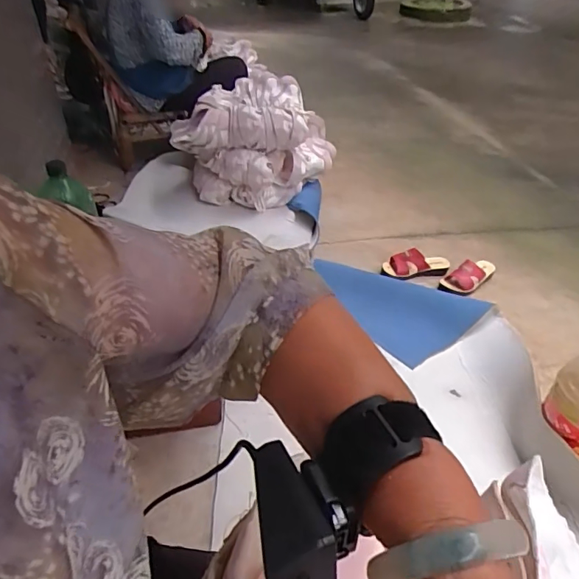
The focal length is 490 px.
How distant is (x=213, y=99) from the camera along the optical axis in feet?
5.50

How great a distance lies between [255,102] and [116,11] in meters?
0.56

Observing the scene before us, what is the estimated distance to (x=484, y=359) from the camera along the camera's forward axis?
1284mm

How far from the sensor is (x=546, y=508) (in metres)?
0.43

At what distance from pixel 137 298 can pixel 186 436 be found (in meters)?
0.90

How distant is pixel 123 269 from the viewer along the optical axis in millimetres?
234

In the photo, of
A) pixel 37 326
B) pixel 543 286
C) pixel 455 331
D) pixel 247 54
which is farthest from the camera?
pixel 247 54

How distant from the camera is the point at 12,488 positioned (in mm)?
189

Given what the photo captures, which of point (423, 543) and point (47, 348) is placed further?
point (47, 348)

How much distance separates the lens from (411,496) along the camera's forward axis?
0.20 metres

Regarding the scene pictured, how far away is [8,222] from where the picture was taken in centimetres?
20.4

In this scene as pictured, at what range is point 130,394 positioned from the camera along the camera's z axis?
30.6 cm

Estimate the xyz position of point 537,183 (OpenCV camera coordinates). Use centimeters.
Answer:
(109.6, -47.1, 216.0)

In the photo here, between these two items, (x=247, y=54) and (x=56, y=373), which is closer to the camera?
(x=56, y=373)

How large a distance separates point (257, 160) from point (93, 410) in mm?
1565

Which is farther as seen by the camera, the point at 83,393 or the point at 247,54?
the point at 247,54

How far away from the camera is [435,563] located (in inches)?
7.10

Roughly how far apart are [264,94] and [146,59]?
1.474 ft

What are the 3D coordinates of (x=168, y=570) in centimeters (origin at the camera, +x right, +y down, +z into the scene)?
(-11.4, 26.5, 46.0)

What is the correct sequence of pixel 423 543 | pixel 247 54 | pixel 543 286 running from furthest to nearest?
pixel 247 54, pixel 543 286, pixel 423 543

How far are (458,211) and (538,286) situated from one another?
506 mm

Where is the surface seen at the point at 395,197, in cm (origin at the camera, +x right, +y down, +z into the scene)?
(42.6, -37.0, 195.3)

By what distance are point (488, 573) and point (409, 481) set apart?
0.04m
